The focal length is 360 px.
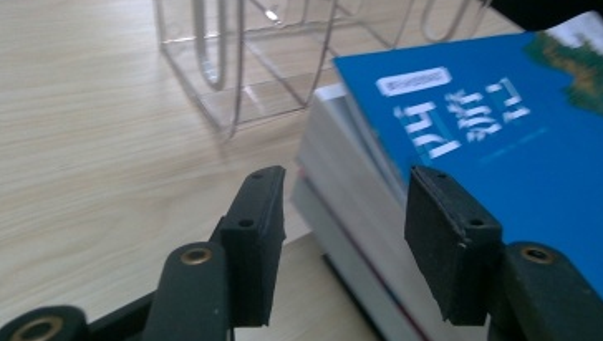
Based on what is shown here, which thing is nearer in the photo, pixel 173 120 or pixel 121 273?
pixel 121 273

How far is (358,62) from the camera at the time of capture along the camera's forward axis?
0.17 m

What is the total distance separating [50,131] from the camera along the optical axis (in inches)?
9.34

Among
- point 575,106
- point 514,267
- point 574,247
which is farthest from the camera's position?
point 575,106

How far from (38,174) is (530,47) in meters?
0.31

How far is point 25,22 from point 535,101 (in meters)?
0.38

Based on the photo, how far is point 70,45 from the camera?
0.29 m

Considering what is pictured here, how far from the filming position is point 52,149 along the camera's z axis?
0.754ft

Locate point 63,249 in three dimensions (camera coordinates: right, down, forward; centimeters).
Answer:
(-12.7, 4.2, 19.4)

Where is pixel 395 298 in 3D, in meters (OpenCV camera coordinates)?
(0.044, 0.060, 0.166)

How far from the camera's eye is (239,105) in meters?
0.22

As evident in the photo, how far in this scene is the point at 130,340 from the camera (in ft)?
0.21

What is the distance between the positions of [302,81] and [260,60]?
4.7 cm

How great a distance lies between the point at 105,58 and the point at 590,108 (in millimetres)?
341

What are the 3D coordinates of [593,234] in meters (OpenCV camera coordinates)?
(0.124, 0.027, 0.148)

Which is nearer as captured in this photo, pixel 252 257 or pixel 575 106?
pixel 252 257

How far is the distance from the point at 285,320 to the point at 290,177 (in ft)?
0.32

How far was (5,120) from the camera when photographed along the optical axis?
0.774 feet

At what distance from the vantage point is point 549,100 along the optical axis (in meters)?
0.19

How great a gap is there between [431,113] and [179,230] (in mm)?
154

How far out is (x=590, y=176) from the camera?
0.17 m

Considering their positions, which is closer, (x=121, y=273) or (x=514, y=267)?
(x=514, y=267)

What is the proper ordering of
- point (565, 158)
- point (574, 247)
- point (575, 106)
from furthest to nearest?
point (575, 106) > point (565, 158) > point (574, 247)
